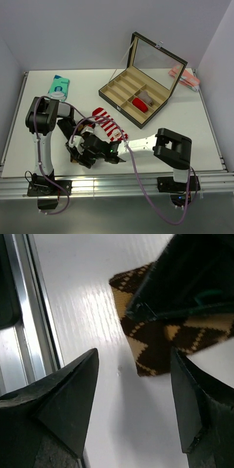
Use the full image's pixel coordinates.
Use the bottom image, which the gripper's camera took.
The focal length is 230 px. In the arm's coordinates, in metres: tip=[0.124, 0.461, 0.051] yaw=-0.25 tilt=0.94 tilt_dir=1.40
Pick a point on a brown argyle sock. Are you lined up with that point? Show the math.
Brown argyle sock: at (151, 348)
Where the gripper would land if it went straight down: (139, 352)
Error right in the picture ≈ 0.010 m
Error up in the picture ≈ 0.004 m
Picture right, in the arm's axes = (cos(yaw), sin(yaw)) = (cos(-0.25), sin(-0.25)) = (0.969, -0.247)
Picture up, in the arm's axes = (-sin(yaw), cos(yaw)) = (0.247, 0.969)
Move = error right × picture right + error up × picture up = 0.010 × (0.969, -0.247) + 0.004 × (0.247, 0.969) = (0.011, 0.001) m
New position = tip + move = (0.124, 0.461) + (0.011, 0.001) = (0.135, 0.462) m
Distance to move = √(0.011² + 0.001²) = 0.011 m
Lined up (within 0.02 m)? 0.011 < 0.02, so yes
